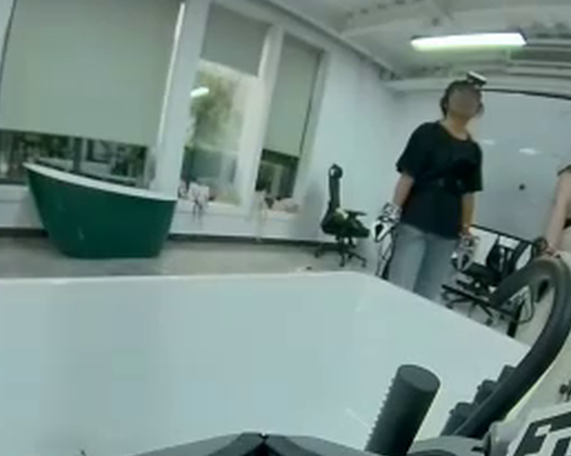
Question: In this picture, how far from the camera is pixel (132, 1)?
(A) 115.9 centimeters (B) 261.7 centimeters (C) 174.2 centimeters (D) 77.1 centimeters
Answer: (B)

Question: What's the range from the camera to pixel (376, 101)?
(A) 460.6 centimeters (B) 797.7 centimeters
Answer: (A)

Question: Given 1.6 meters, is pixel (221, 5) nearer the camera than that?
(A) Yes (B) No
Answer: (B)

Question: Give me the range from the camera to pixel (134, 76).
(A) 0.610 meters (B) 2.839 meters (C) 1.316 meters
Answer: (B)

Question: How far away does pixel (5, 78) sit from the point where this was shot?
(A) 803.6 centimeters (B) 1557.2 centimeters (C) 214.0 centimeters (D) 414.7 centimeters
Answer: (C)

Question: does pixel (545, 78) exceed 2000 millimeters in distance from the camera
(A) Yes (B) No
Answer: (A)

